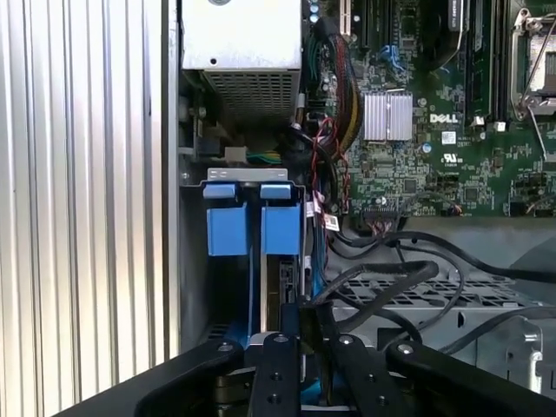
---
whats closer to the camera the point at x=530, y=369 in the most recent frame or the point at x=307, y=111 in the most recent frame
The point at x=530, y=369 in the most recent frame is nearer.
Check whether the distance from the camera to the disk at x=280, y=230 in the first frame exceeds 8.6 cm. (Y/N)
Y.
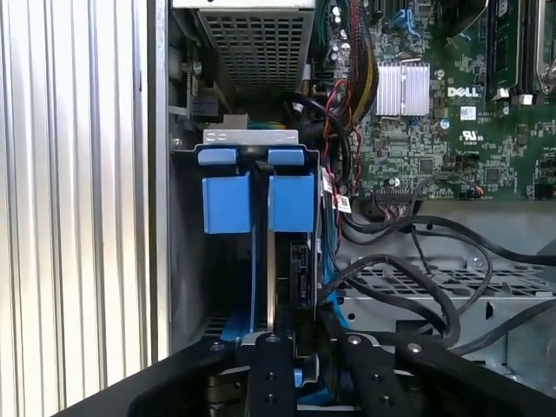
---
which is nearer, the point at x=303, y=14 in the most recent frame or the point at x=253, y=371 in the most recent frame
Looks like the point at x=253, y=371 in the most recent frame.
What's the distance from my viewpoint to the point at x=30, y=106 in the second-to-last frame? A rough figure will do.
It's roughly 34 cm from the lens.
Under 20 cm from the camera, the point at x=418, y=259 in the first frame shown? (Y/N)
N.
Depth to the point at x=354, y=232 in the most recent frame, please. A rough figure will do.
It's roughly 31 cm from the lens.
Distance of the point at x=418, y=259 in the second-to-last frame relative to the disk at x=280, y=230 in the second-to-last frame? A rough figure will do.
My estimate is 21 cm.
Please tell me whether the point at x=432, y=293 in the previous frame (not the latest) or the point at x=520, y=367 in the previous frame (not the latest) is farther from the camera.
The farther one is the point at x=432, y=293 in the previous frame (not the latest).
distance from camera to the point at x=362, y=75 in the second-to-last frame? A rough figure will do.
It's about 32 cm away.
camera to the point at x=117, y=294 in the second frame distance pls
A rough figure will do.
32 cm from the camera.
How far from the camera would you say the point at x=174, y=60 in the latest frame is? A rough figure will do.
Roughly 16 cm from the viewpoint.
